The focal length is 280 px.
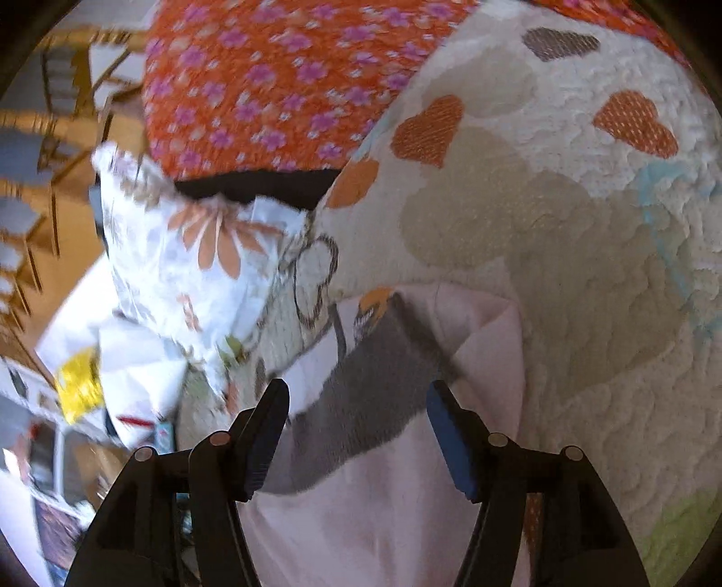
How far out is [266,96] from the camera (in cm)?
26.6

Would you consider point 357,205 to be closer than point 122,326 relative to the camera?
Yes

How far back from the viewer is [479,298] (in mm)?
151

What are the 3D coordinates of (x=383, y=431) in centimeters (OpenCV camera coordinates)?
(1.7, 7.6, 16.3)

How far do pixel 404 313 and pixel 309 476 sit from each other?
0.163m

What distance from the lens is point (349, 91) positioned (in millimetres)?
282

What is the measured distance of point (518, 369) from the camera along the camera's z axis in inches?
4.69

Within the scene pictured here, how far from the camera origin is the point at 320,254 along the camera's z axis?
318mm

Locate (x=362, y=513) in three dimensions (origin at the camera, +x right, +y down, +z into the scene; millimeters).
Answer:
(4, 135, 149)

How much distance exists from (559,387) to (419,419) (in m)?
0.079

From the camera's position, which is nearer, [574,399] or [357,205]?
[574,399]

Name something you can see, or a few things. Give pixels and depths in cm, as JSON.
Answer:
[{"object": "floral pillow", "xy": [181, 253], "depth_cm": 34.6}, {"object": "flowered cushion", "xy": [280, 81], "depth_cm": 25.3}]

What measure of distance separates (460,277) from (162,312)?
53.7cm

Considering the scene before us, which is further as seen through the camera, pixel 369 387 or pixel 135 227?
pixel 135 227

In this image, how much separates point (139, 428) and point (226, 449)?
0.928 m

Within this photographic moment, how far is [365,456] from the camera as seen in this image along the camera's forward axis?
0.166 meters

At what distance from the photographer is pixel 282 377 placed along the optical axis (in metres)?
0.339

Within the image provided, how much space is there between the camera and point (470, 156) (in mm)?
171
